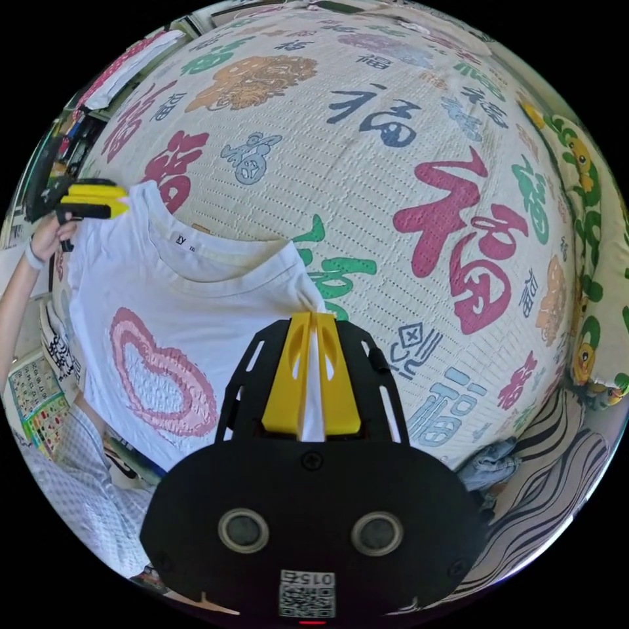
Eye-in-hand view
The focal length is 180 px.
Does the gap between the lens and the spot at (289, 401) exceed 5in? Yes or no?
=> No.
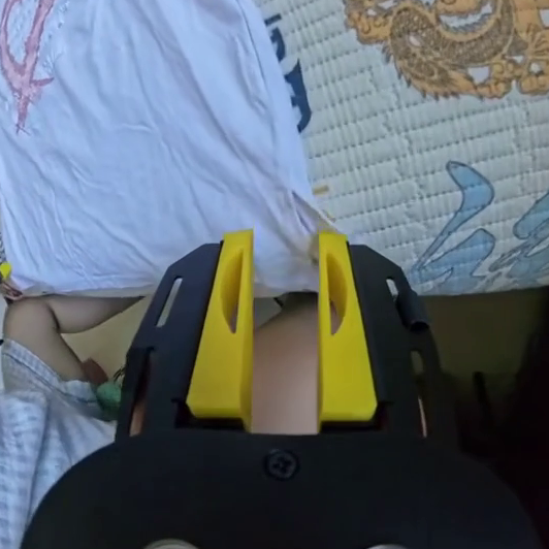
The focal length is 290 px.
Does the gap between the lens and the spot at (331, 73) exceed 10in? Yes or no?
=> No.
